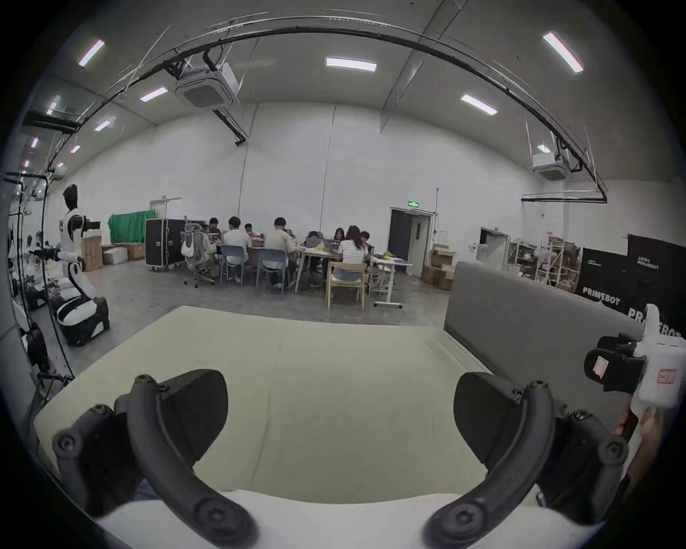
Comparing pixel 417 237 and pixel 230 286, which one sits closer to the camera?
pixel 230 286

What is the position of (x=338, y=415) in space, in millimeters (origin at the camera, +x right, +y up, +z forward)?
(-16, -475, 585)

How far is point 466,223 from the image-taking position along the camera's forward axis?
6.264m

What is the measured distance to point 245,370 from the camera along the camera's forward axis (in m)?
0.738

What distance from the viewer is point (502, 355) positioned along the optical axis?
76.2 centimetres

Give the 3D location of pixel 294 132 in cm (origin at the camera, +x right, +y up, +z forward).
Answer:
(-151.1, 441.8, 513.5)

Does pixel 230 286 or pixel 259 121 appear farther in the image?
pixel 259 121

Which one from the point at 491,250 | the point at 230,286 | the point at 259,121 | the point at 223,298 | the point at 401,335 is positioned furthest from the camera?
the point at 491,250

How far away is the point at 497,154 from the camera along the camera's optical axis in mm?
5738

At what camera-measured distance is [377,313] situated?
9.894ft

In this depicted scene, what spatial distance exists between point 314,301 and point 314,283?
3.583 feet

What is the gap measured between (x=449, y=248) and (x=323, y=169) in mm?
4898

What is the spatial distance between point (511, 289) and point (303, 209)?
222.94 inches

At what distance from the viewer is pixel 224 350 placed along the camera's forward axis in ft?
2.760

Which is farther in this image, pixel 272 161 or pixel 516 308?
pixel 272 161

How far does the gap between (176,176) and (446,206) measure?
9.431m

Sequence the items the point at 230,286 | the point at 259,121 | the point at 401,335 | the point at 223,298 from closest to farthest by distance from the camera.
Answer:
the point at 401,335 < the point at 223,298 < the point at 230,286 < the point at 259,121

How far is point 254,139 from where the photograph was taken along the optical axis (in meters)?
5.047

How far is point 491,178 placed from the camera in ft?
19.555

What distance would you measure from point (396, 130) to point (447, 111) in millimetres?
1845

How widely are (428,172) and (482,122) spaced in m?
2.743

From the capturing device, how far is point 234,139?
495.5cm

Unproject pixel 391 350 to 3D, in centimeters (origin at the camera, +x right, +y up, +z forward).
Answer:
(26.3, -41.2, 105.2)
